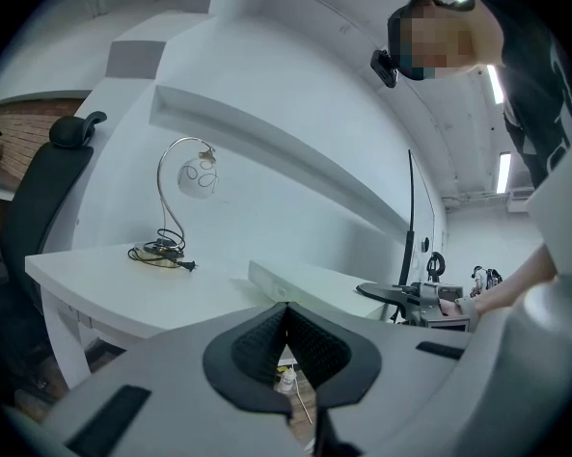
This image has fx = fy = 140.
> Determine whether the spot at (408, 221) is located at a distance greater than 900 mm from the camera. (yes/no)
yes
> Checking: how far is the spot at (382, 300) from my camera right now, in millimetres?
Looks like 200 mm.
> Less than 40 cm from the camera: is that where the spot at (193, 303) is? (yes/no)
yes
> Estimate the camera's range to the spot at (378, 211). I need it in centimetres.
The camera is 130.3 cm from the spot at (378, 211).
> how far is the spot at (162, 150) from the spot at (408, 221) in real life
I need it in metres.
They're about 2.212 m apart.
